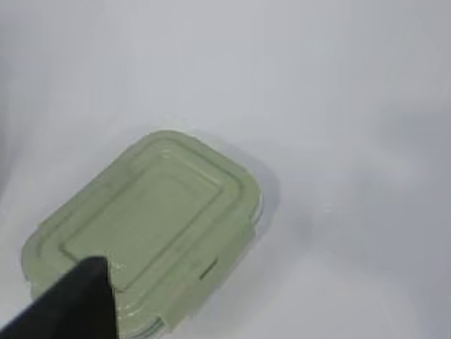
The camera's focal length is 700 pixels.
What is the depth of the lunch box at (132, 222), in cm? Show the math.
True size ≈ 10.7 cm
Endpoints: (94, 179), (201, 302)
Size in the image = √((201 - 94)² + (302 - 179)²) = 163 px
Depth = focal length · true size / size in the image = 700 · 10.7 / 163 = 46.0 cm
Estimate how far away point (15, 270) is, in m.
0.479
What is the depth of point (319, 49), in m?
0.613
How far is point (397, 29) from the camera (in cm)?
62.9
